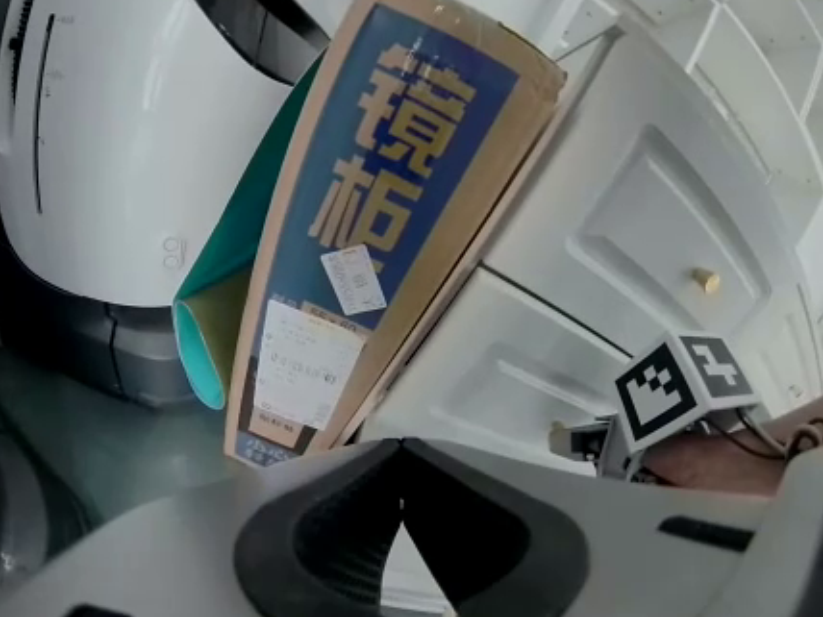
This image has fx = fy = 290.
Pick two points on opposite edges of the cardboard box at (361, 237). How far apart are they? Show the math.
Actual size ≈ 15.3 cm
Edges: (276, 189), (443, 283)
Apparent size = √((443 − 276)² + (283 − 189)²) = 192 px
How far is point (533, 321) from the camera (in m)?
0.266
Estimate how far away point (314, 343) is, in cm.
28.5
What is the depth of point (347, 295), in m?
0.252
